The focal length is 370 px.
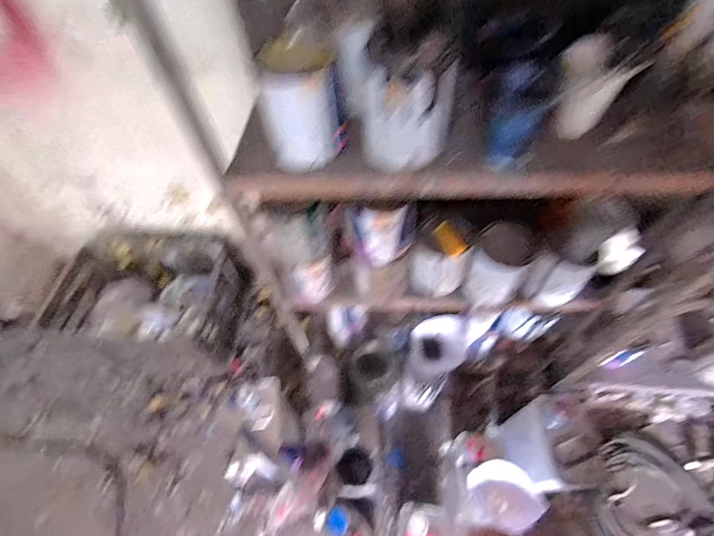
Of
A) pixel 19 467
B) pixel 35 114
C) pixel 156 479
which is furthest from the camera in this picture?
pixel 19 467

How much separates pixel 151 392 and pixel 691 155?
140.7cm

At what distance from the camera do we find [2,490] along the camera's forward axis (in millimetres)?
1130

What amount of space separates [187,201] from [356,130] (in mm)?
755

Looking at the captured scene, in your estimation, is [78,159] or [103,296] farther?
[103,296]

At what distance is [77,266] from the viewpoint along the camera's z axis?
114.5 centimetres

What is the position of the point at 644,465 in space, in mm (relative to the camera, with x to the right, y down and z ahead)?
(762, 523, 971)

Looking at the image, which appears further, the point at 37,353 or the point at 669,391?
the point at 37,353

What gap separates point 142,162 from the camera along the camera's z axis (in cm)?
98.8

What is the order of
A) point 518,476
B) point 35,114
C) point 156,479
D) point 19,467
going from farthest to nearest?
1. point 19,467
2. point 156,479
3. point 35,114
4. point 518,476

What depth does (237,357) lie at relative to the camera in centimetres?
116.9

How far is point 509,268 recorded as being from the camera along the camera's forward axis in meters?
0.705

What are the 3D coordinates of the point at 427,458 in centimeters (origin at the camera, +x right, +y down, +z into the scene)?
(19.6, 53.3, 102.4)

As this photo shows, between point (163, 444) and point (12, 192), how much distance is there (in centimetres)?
100.3

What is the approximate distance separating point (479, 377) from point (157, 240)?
43.39 inches

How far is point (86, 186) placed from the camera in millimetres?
1083

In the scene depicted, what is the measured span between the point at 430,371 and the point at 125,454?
909 mm

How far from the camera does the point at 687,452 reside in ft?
3.166

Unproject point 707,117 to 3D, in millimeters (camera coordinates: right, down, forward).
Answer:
(533, -229, 556)

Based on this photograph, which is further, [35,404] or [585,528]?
[35,404]

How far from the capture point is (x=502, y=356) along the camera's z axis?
105.9cm

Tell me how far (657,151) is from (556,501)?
2.833ft

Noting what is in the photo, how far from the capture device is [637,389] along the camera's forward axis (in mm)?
1022
